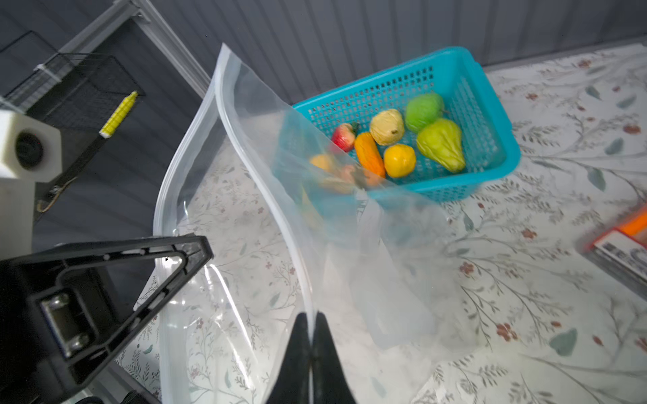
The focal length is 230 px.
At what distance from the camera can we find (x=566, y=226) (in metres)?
0.291

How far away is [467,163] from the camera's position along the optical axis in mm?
366

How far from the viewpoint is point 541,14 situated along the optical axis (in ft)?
1.318

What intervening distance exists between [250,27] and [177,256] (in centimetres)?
62.1

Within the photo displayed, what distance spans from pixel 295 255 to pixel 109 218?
699mm

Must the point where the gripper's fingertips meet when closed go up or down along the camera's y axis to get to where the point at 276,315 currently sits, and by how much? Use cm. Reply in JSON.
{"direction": "down", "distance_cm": 13.0}

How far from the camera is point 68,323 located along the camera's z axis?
0.361 ft

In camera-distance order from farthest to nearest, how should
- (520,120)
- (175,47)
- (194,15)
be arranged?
(175,47)
(194,15)
(520,120)

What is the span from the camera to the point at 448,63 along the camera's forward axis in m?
0.397

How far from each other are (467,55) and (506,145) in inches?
7.29

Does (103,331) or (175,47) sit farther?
(175,47)

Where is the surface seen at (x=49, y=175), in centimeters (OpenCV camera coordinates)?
(-16.1, -1.2, 13.9)

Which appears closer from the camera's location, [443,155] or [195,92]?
[443,155]

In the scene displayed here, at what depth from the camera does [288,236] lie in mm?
83

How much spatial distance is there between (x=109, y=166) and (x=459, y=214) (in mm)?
771

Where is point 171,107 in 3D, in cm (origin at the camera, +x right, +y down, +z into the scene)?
(-42.8, -25.2, 69.0)

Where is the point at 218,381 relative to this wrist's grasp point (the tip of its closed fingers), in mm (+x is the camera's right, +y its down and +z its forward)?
(-147, 228, 268)

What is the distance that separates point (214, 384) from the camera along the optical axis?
14.35 inches

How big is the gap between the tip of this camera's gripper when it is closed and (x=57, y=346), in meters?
0.117

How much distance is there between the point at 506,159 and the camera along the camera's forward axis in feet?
0.863

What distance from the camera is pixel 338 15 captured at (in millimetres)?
499

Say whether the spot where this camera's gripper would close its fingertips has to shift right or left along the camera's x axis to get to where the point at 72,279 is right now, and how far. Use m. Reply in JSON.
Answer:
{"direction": "left", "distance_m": 0.121}

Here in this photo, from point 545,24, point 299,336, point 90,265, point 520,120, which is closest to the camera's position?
point 299,336

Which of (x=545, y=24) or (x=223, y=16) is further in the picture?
(x=223, y=16)

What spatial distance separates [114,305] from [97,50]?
686 mm

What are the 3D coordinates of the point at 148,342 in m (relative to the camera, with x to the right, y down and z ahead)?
(-0.355, 0.299, 0.493)

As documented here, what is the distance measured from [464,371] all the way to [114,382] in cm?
65.7
